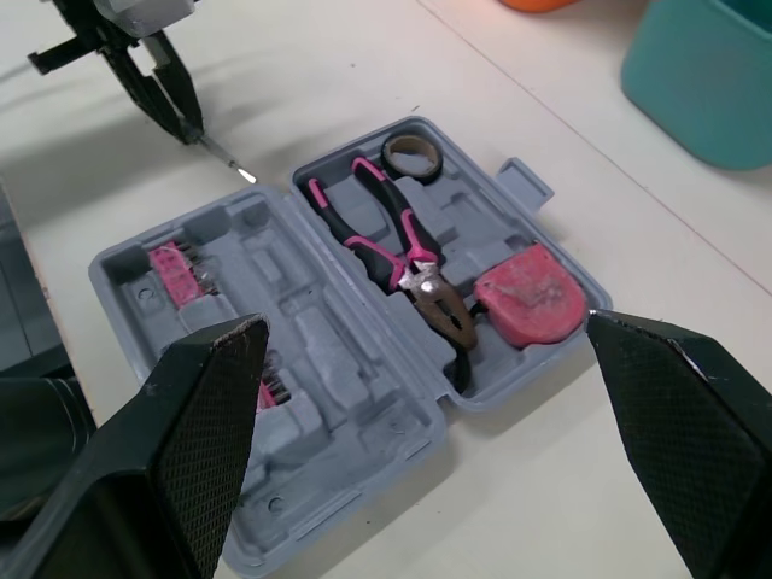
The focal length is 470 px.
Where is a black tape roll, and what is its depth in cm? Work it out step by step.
Position in the image: (403, 151)
Opposite edges: (381, 151), (441, 163)
Size in pixels = sqrt((441 - 381)^2 + (163 - 151)^2) = 61 px
Physical size ≈ 4.4 cm
Distance = focal length * physical size / size in pixels = 470 * 4.4 / 61 = 33.9 cm
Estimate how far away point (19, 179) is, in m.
0.33
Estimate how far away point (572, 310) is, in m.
0.27
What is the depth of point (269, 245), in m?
0.30
